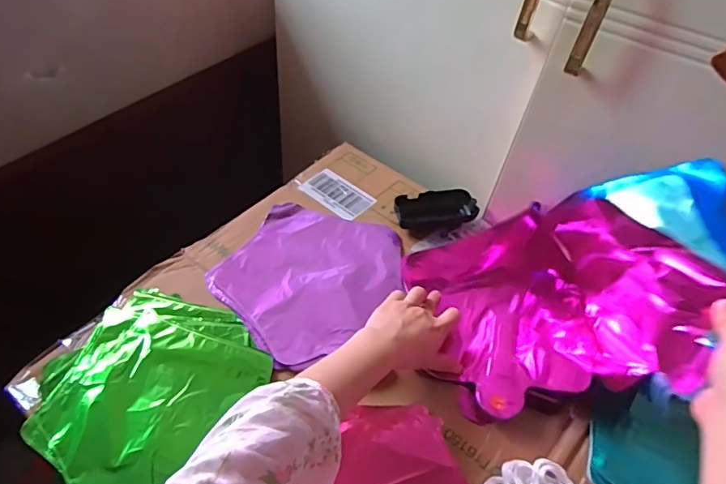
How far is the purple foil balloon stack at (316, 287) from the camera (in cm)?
62.4
